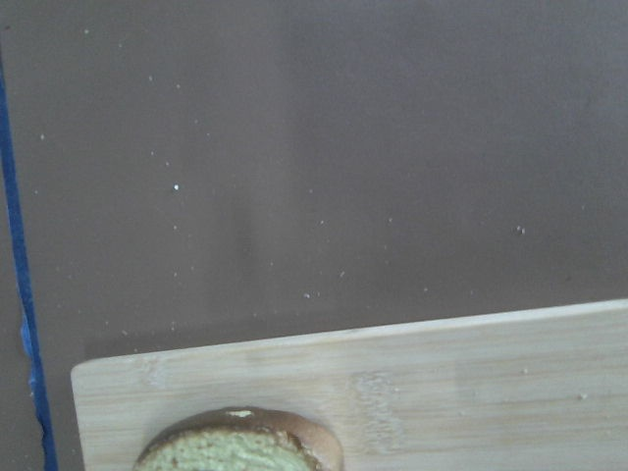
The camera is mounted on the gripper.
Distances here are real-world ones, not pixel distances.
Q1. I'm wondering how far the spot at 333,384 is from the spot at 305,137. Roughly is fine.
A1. Approximately 12 cm

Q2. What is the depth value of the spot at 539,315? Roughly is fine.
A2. Approximately 20 cm

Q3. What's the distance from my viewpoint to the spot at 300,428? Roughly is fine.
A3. Approximately 21 cm

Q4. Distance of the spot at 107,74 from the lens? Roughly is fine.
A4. Approximately 26 cm

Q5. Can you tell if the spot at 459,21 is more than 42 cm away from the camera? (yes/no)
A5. No

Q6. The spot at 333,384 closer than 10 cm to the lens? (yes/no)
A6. No

